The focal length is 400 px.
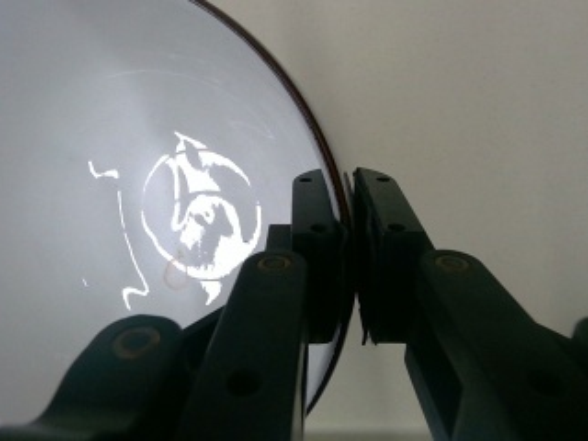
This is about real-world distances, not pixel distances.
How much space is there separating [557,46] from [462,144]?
0.062 m

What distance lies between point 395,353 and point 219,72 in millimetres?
200

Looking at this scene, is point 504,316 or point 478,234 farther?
point 478,234

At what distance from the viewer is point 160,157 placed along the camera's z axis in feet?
0.485

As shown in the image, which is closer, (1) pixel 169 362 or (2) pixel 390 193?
(1) pixel 169 362

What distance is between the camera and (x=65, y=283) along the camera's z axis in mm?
164

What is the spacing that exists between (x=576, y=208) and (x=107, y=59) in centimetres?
22.2

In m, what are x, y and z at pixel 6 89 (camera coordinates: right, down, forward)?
(-0.096, -0.044, 0.136)

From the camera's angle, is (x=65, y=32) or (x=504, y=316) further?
(x=65, y=32)

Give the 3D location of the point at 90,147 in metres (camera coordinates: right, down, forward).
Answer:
(-0.075, -0.027, 0.151)

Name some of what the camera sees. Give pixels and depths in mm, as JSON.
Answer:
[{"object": "small white ceramic bowl", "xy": [109, 212], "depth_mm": 161}]

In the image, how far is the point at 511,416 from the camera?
1.74 inches

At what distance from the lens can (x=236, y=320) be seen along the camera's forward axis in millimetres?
62

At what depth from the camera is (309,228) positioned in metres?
0.085

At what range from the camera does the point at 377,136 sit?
221mm

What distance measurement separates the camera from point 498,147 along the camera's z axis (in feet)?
0.666

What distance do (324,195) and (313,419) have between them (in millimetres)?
227

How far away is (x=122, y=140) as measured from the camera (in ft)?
0.488
